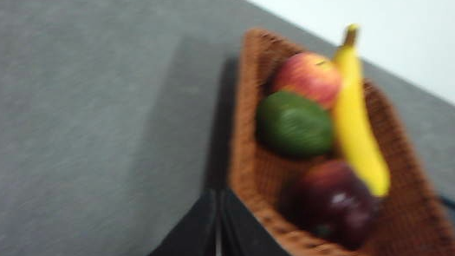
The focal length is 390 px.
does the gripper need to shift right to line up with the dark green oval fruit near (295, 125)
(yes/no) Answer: Yes.
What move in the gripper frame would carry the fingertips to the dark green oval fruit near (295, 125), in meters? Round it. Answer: The gripper should go 0.07 meters to the right, 0.07 meters down and 0.21 meters forward.
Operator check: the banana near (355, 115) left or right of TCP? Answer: Right.
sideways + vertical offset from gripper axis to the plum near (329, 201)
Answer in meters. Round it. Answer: Aligning the claw with the plum near (329, 201) in the gripper's own frame takes 0.08 meters to the right and 0.09 meters down.
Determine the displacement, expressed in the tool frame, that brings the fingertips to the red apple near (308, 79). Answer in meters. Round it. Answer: The hand-frame displacement from the fingertips to the red apple near (308, 79) is 0.09 meters to the right, 0.04 meters down and 0.27 meters forward.
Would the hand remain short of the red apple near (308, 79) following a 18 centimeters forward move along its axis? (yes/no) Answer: Yes.
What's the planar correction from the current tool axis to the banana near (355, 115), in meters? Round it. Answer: The in-plane displacement from the gripper axis to the banana near (355, 115) amounts to 0.14 meters to the right and 0.08 meters down.
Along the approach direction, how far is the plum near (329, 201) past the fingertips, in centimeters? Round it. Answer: The plum near (329, 201) is 14 centimeters ahead.
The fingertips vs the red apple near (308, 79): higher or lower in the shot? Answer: The fingertips are lower in the shot.
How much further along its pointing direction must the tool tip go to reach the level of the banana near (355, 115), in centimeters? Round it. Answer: 27 centimeters ahead.
